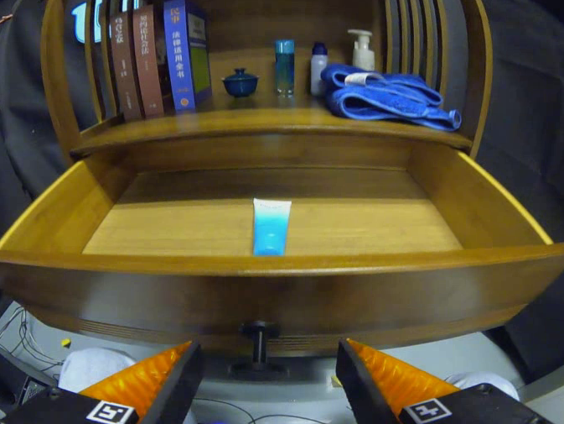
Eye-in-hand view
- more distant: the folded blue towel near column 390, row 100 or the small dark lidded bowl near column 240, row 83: The small dark lidded bowl.
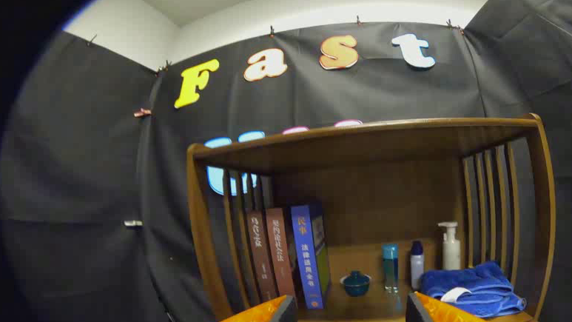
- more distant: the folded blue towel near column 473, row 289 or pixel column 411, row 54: Pixel column 411, row 54.
